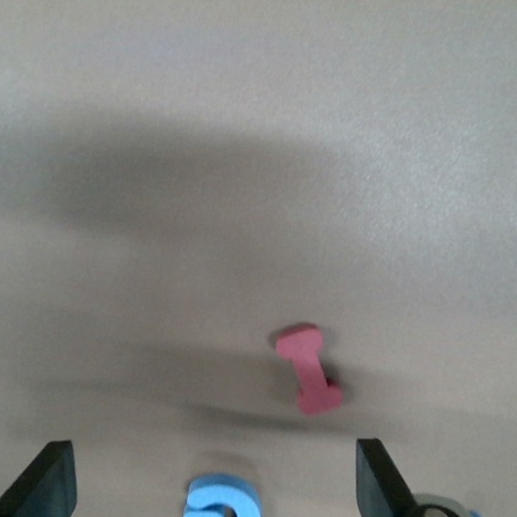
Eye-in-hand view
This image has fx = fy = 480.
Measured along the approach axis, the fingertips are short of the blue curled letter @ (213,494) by 1.5 centimetres.
